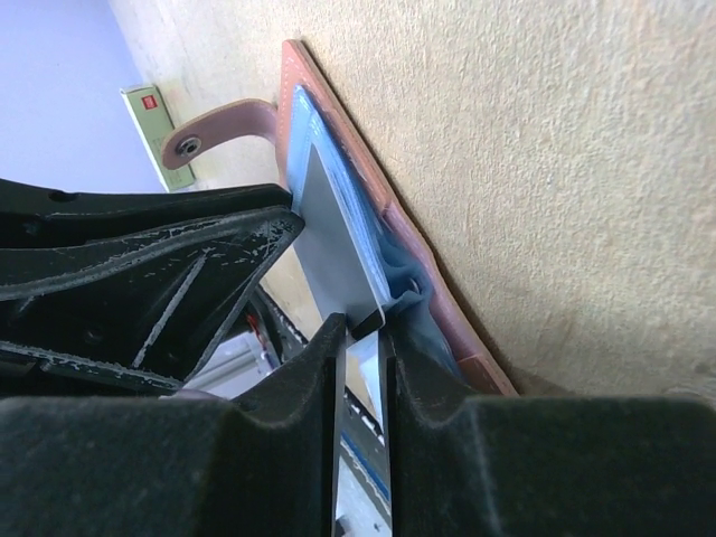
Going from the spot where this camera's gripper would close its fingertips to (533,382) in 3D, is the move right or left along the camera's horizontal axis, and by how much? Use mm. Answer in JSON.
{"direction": "right", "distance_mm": 38}

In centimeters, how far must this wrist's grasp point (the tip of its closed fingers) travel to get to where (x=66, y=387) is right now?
11.0

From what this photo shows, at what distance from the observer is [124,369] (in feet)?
0.513

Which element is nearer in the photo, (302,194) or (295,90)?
(295,90)

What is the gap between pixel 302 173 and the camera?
0.148 metres

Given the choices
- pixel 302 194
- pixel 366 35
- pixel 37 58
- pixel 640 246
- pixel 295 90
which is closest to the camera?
pixel 640 246

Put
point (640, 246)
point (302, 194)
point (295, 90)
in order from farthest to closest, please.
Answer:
point (302, 194) > point (295, 90) > point (640, 246)

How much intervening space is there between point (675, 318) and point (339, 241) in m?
0.095

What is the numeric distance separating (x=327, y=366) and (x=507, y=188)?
0.173 feet

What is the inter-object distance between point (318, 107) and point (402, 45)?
41 mm

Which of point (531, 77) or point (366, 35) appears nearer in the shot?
point (531, 77)

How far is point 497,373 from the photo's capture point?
0.342ft

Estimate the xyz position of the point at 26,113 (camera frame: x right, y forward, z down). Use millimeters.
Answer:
(-436, 558, -207)

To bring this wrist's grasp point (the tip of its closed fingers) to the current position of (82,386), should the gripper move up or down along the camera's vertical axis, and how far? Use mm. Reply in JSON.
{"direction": "down", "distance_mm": 25}

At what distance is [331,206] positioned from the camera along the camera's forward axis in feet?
0.439

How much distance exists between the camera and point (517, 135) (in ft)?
0.235

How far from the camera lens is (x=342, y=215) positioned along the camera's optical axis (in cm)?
12.8

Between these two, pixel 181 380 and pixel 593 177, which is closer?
pixel 593 177

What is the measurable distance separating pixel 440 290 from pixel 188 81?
0.903 ft

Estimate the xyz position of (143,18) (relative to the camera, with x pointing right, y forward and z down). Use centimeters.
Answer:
(-18.2, 35.6, -21.0)

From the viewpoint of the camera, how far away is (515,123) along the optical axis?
0.071m

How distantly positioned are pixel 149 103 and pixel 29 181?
260 mm

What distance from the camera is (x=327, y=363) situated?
0.099 metres

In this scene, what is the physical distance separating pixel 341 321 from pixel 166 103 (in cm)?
43.6

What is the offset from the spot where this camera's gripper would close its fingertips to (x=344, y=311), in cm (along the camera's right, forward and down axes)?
(-0.7, 1.3, -0.2)

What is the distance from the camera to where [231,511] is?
0.034m

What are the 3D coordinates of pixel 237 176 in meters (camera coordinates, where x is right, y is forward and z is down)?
(-0.085, 0.291, -0.065)
